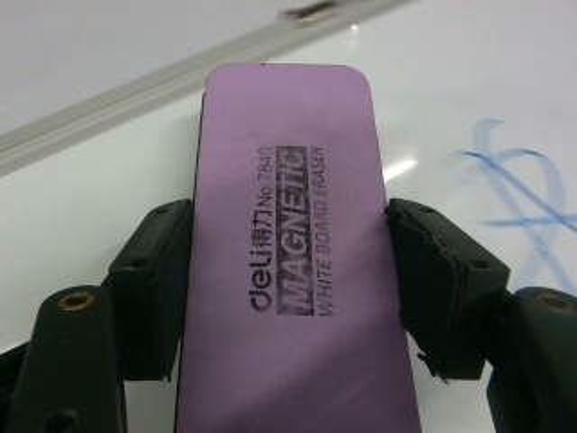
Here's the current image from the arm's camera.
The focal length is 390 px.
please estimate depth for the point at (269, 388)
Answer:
The camera is separated from the point at (269, 388) by 7.5cm.
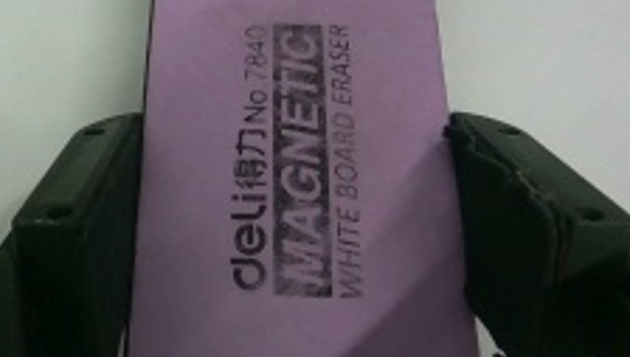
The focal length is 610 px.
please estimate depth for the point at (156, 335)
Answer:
The camera is separated from the point at (156, 335) by 7.7cm.
